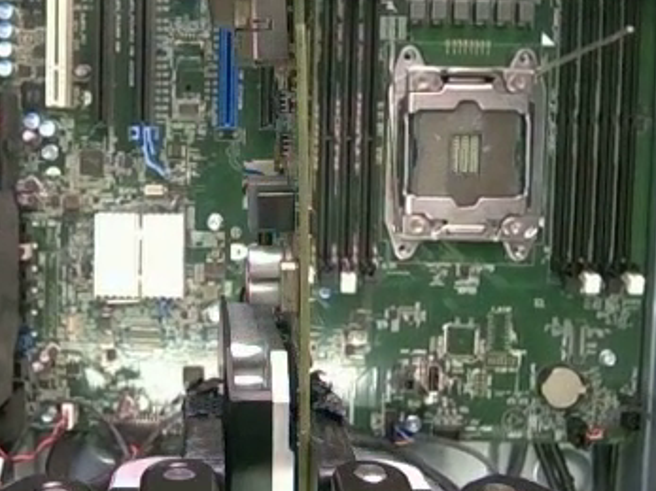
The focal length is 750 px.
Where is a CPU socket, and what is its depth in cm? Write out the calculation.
Position in the image: (464, 127)
Edges: (465, 67), (465, 240)
Span in the image = 240 - 67 = 173 px
True span ≈ 8.4 cm
Depth = focal length × true span / span in the image = 750 × 8.4 / 173 = 36.4 cm
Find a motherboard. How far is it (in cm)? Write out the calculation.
Position in the image: (481, 80)
Edges: (21, 128), (651, 128)
Span in the image = 651 - 21 = 630 px
True span ≈ 30.6 cm
Depth = focal length × true span / span in the image = 750 × 30.6 / 630 = 36.4 cm
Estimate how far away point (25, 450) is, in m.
0.372
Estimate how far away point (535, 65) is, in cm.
35.8
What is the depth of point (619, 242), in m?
0.357
